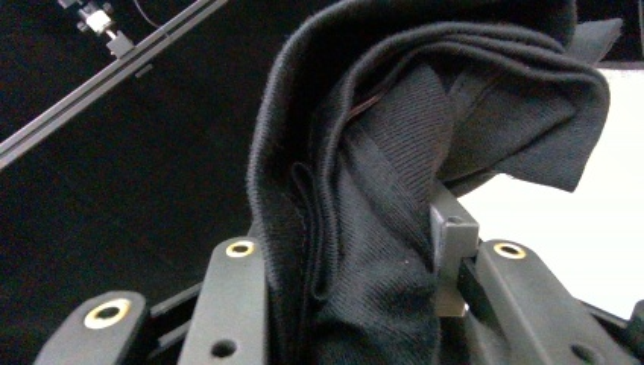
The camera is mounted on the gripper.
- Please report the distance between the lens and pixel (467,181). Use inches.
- About 4.4 inches from the camera.
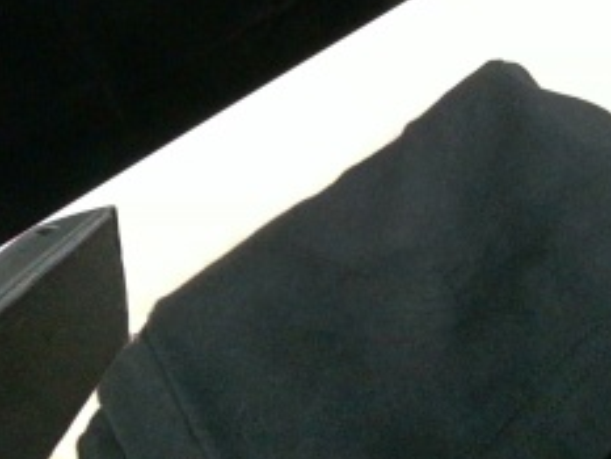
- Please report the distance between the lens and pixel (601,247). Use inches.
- About 6.2 inches from the camera.
